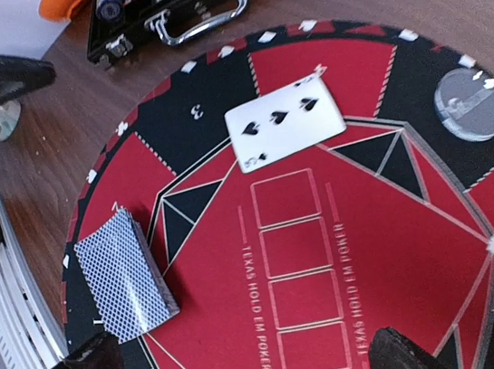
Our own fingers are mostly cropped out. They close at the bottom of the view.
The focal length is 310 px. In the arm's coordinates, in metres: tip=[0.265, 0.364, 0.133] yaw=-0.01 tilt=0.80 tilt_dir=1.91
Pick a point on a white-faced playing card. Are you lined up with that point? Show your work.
White-faced playing card: pixel (295, 117)
Where the gripper would land if lowered vertically: (301, 318)
Offset right in the image ≈ 0.009 m
Offset up in the image ≈ 0.147 m
Image right, in the arm's axes = (cos(yaw), sin(yaw)) = (cos(-0.01), sin(-0.01)) = (1.000, -0.010)
Image up, in the arm's axes = (-sin(yaw), cos(yaw)) = (0.010, 1.000)
Move = offset right × image right + offset up × image up = 0.009 × (1.000, -0.010) + 0.147 × (0.010, 1.000) = (0.010, 0.147) m
Target = tip + move = (0.265, 0.364) + (0.010, 0.147) = (0.275, 0.511) m
Length of the move = √(0.010² + 0.147²) = 0.147 m
Lined up (within 0.02 m)? 0.147 ≥ 0.02, so no
